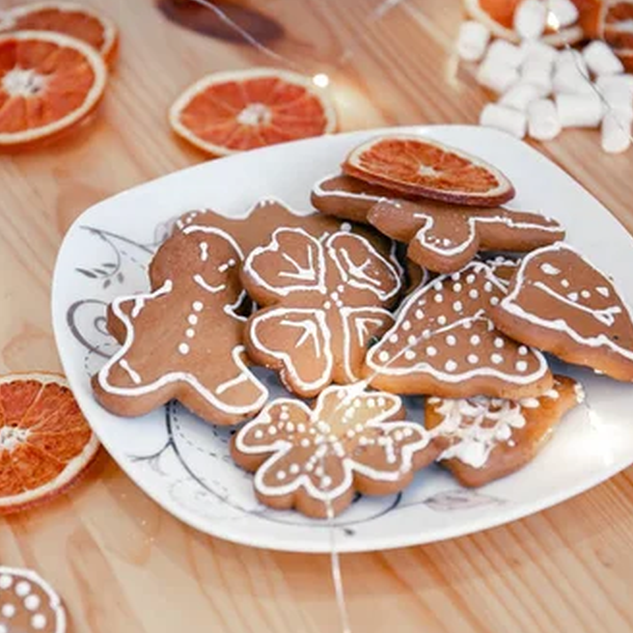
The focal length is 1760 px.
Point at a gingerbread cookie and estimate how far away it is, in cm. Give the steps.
Location: (184, 336)
Endpoints: (170, 400), (207, 226)
Apparent size = √((207 − 170)² + (400 − 226)²) = 178 px
Actual size ≈ 6.8 cm
Distance from the camera = focal length × actual size ÷ apparent size = 1760 × 6.8 ÷ 178 = 67.2 cm
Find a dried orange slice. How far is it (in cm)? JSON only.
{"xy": [4, 444], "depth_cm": 68.2}
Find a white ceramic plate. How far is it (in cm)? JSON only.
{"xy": [435, 493], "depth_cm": 64.9}
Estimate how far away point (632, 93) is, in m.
0.818
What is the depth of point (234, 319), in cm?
68.9
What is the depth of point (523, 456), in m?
0.650
